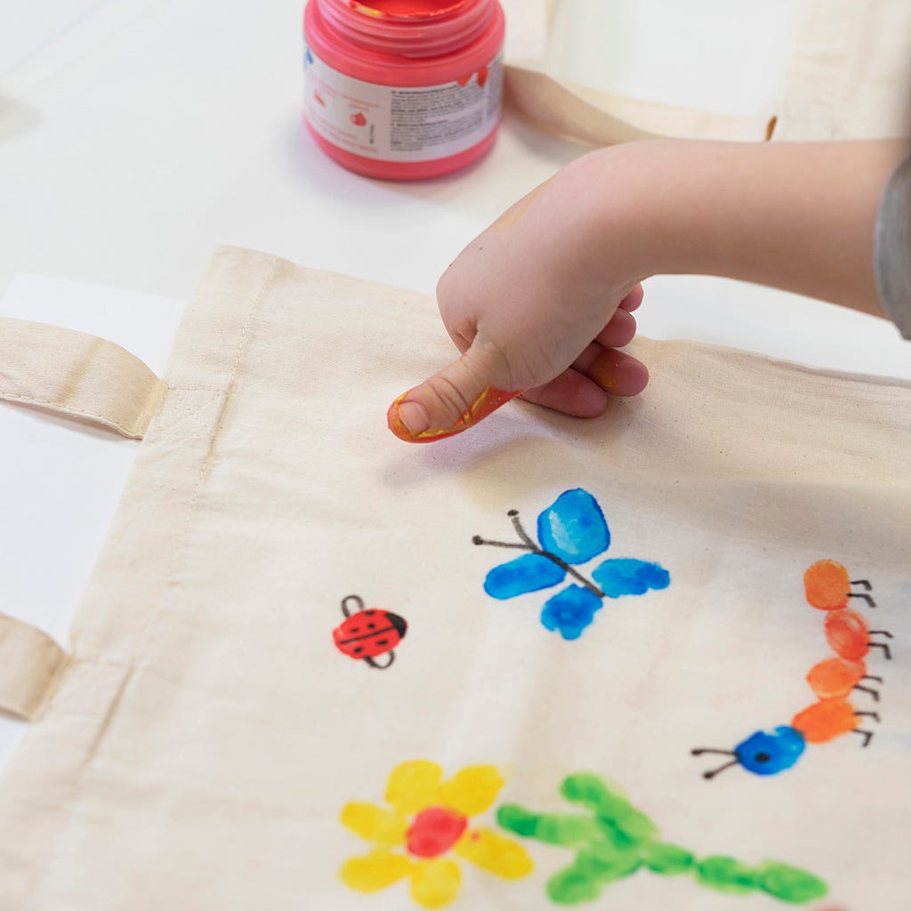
Please report the distance between the lens and the paint label at [402, 113]. Answer: 53.7 centimeters.
